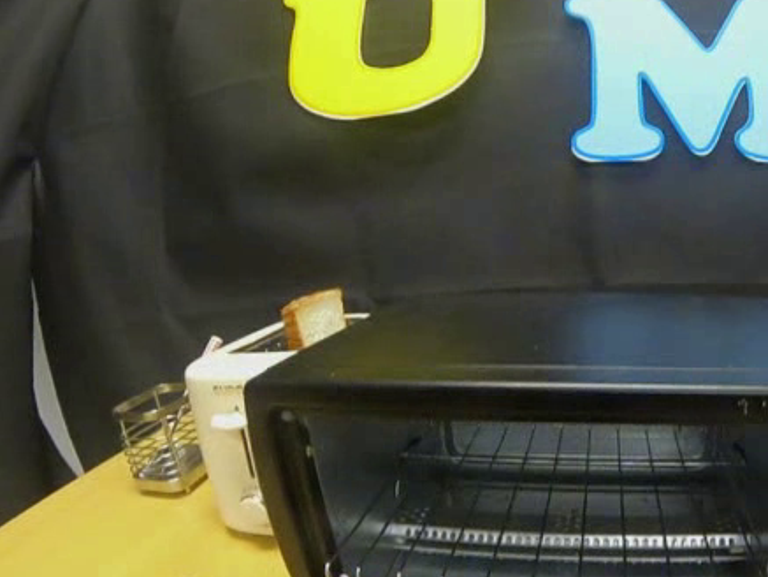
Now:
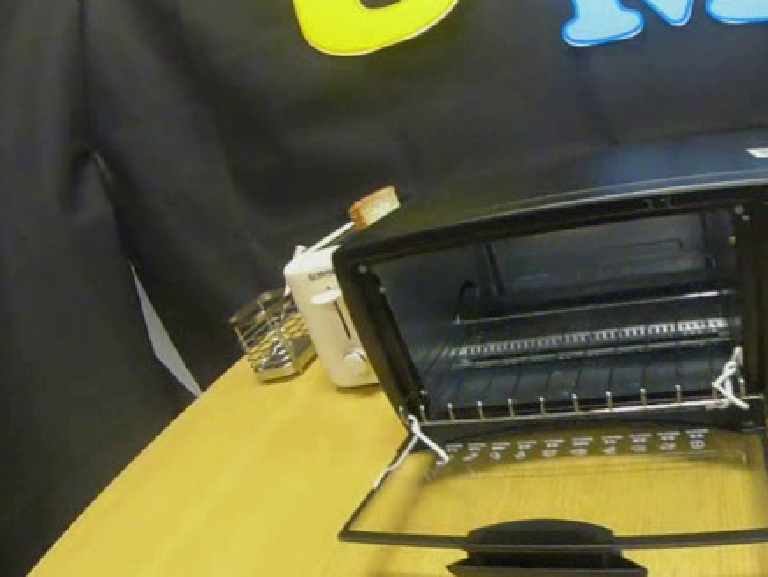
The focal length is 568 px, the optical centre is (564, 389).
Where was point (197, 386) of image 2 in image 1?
[78, 465]
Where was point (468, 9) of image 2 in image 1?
[476, 92]
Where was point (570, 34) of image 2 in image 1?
[580, 144]
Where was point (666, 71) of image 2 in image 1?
[673, 207]
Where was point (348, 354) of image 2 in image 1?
[247, 497]
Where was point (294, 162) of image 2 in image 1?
[235, 230]
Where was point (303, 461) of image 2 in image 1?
out of view
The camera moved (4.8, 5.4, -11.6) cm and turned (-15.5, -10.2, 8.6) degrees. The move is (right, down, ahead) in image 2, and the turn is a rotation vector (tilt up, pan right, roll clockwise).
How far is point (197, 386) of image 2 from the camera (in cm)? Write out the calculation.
Same point in image 1: (78, 465)
Lens distortion: too large to triangulate
Depth by eye ≈ 95.4 cm
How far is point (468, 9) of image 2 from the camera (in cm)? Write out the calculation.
Same point in image 1: (476, 92)
Lens distortion: too large to triangulate
Depth by eye ≈ 59.7 cm
